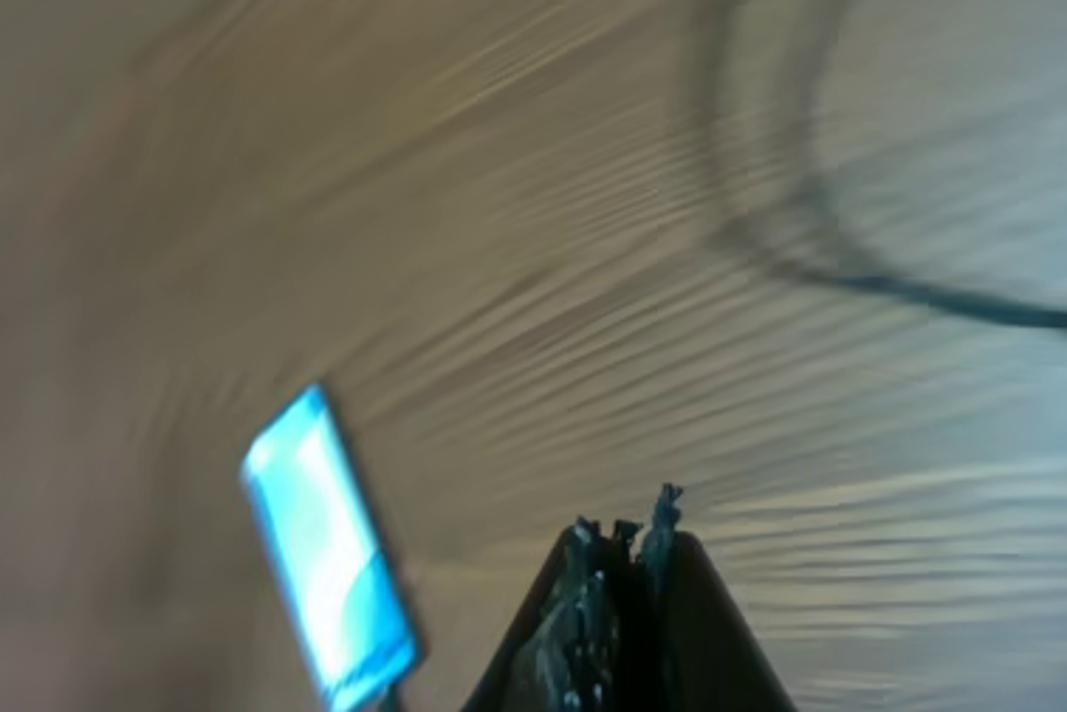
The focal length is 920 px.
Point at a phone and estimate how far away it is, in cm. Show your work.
Location: (354, 625)
Edge pixels: (277, 423), (377, 693)
Span in the image = sqrt((377 - 277)^2 + (693 - 423)^2) = 288 px
Real span: about 15.4 cm
Depth = focal length * real span / span in the image = 920 * 15.4 / 288 = 49.2 cm
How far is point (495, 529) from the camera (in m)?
0.433
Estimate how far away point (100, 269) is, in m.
0.655
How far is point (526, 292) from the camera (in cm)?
43.6
